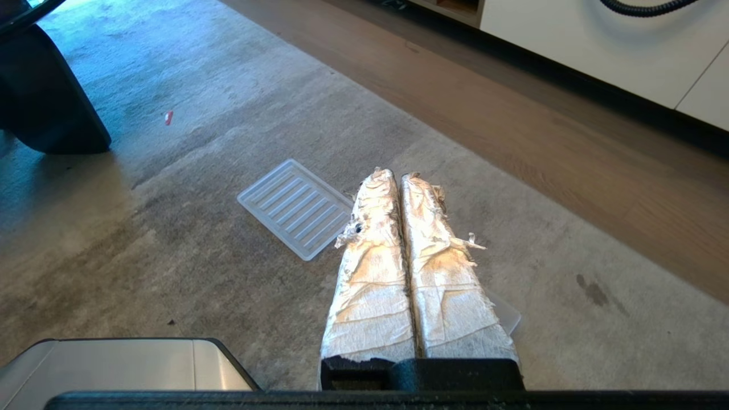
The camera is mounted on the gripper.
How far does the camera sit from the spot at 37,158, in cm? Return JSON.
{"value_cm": 104.7}
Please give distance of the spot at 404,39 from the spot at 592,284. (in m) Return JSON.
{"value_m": 1.042}
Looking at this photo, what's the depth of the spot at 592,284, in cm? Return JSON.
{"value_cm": 75.2}
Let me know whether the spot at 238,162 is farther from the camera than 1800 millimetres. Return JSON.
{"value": false}
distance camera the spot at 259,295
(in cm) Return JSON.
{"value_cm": 76.7}
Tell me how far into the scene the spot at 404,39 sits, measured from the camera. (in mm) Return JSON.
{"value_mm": 1355}
